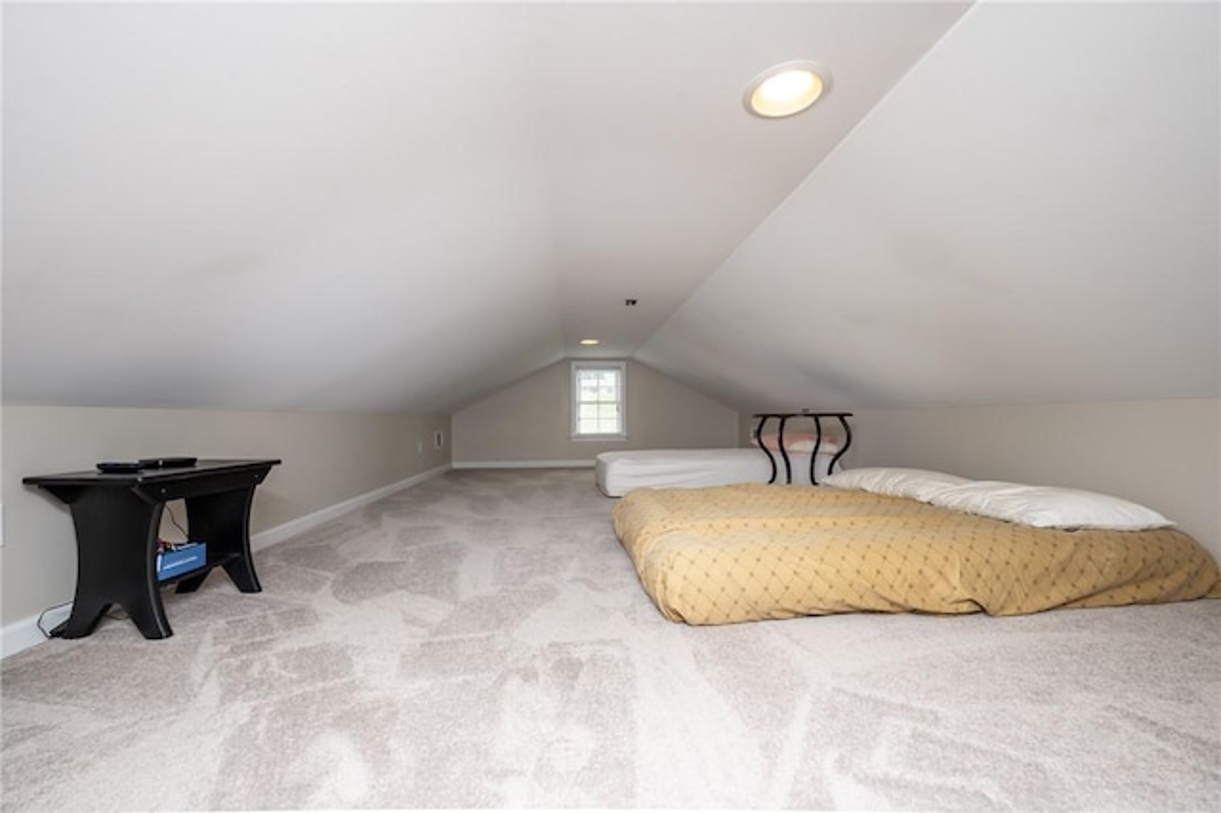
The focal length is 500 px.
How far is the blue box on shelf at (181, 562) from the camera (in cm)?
186.5
